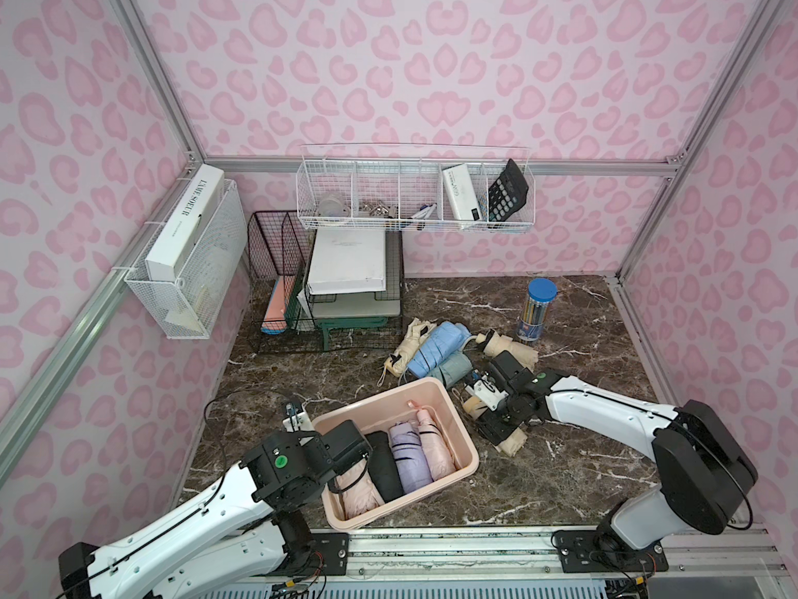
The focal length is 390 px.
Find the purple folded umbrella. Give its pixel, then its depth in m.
(414, 472), 0.815 m
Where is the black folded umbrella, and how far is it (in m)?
(385, 473), 0.814 m
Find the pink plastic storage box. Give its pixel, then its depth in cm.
(432, 394), 83.9 cm
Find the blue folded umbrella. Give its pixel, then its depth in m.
(446, 338), 0.992 m
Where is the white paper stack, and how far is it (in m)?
(353, 260), 0.925 m
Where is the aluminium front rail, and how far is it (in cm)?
(511, 553), 76.1 cm
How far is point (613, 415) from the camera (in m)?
0.53
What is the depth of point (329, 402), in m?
0.96
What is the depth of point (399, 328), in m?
1.09
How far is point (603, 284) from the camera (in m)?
1.22
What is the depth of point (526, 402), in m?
0.64
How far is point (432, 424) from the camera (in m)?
0.87
